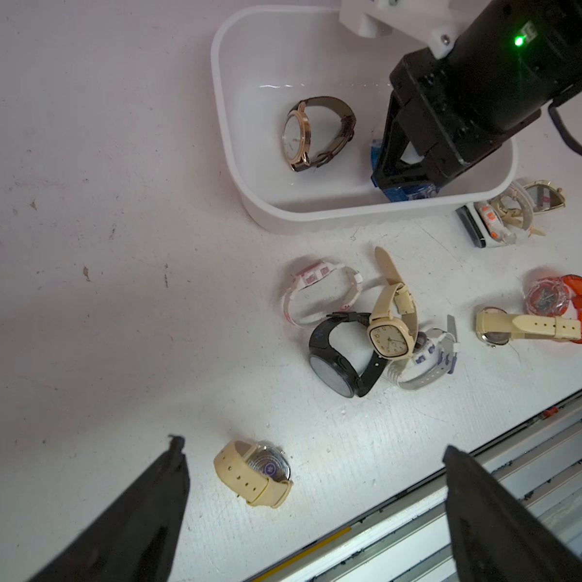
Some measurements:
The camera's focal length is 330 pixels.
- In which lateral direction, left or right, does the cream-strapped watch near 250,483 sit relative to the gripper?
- left
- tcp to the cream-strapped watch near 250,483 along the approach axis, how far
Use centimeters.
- ~5.4 centimeters
